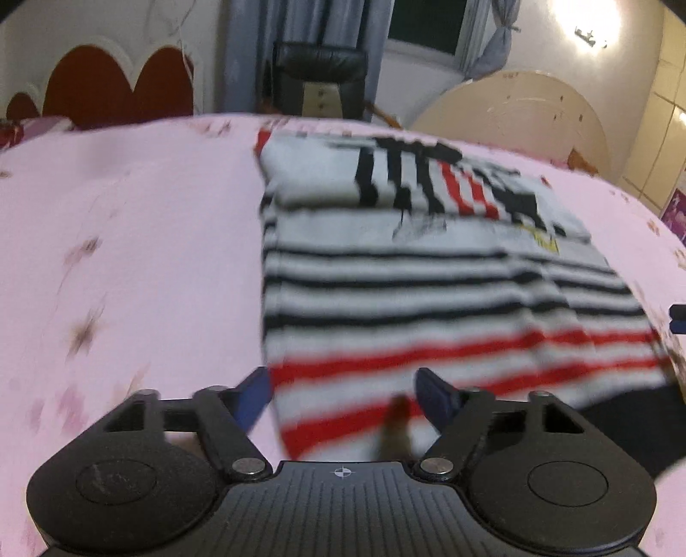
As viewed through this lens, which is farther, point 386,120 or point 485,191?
point 386,120

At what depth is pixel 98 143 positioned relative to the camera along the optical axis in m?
0.363

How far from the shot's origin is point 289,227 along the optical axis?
27.4 cm

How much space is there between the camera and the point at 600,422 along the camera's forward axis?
16.6 centimetres

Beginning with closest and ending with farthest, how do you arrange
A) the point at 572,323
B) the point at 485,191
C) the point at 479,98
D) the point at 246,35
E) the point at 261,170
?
the point at 572,323 → the point at 261,170 → the point at 485,191 → the point at 246,35 → the point at 479,98

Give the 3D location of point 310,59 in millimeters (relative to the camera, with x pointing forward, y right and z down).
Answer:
(1136, -147, -1051)

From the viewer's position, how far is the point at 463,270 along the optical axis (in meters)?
0.268

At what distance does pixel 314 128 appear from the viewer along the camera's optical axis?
470 mm

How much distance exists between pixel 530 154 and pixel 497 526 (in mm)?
2476

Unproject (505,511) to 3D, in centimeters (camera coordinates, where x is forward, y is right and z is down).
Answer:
(4.6, 3.1, 4.1)

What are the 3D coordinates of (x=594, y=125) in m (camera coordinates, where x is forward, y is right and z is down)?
(1.691, 1.989, -1.365)

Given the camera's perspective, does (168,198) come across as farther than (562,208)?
No

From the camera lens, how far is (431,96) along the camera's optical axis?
5.299 ft

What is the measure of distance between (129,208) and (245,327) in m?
0.198

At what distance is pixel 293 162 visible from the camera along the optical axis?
345mm

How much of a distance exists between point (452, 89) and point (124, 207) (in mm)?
1900

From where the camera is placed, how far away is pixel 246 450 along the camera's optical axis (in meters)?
0.069

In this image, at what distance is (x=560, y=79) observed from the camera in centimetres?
144.6

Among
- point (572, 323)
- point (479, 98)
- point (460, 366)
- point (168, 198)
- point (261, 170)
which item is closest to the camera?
point (460, 366)

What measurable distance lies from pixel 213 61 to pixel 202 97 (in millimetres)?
206

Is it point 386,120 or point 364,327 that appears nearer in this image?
point 364,327

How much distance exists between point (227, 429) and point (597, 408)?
24.6 cm

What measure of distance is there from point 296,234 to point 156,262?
0.118 meters
